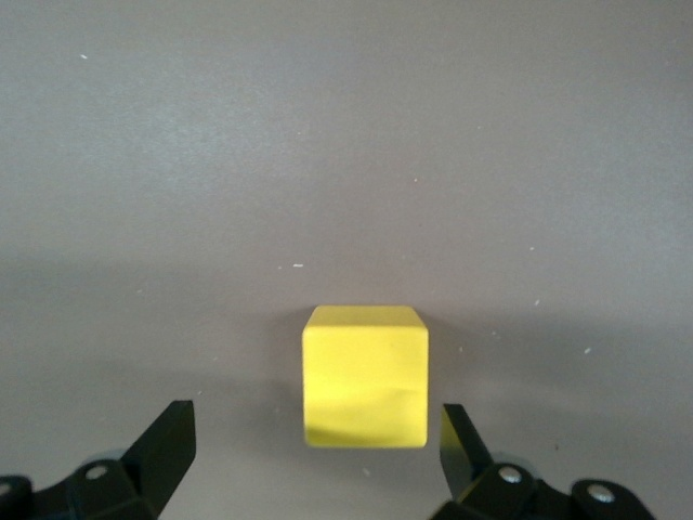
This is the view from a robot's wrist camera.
Input: Between the spot at pixel (318,469) and the spot at pixel (414,346), which is at greater depth?
Output: From the camera's viewpoint, the farther of the spot at pixel (318,469) and the spot at pixel (414,346) is the spot at pixel (318,469).
Input: Can you tell how far the spot at pixel (603,244) is from the camera? Roughly is fine.
Output: The z-distance from the camera to the spot at pixel (603,244) is 21 cm.
Input: I want to know how far the spot at pixel (380,33) is from the camera. Roughly is fine.
Output: The image puts the spot at pixel (380,33) at a depth of 20 cm.
Input: does the spot at pixel (143,378) exceed 9.8 cm in distance from the camera
Output: Yes
Input: what depth is the spot at pixel (206,101) at
Roughly is fine.
Output: The spot at pixel (206,101) sits 21 cm from the camera.
Input: What's the depth to the spot at pixel (35,272)? Roughly is fine.
Output: The z-distance from the camera to the spot at pixel (35,272) is 22 cm.
